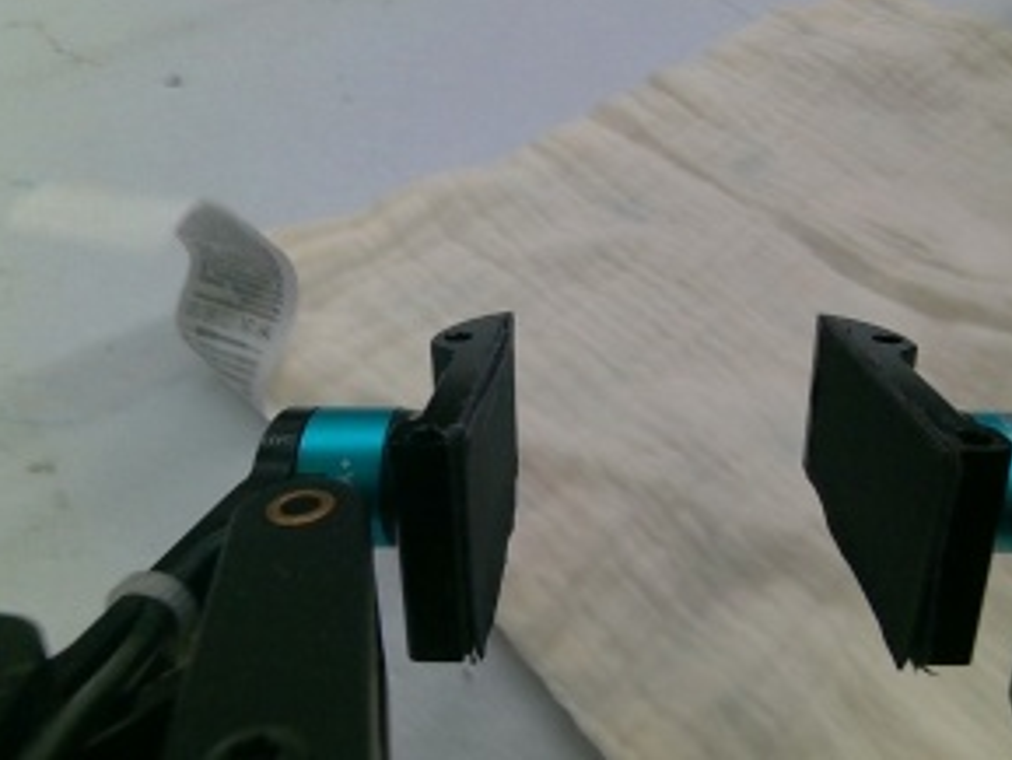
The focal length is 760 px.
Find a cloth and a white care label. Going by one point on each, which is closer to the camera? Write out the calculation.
Cloth: pixel (884, 173), depth: about 25.2 cm
White care label: pixel (239, 299), depth: about 17.6 cm
Compare the depths: 17.6 < 25.2
Closer: white care label
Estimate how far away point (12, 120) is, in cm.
23.7
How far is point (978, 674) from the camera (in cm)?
15.6
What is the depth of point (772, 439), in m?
0.186
